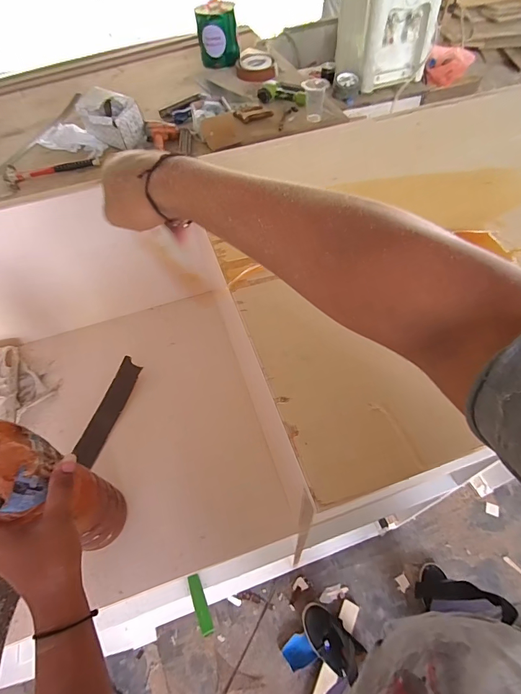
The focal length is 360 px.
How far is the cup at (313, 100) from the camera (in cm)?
136.0
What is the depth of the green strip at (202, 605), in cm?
68.1
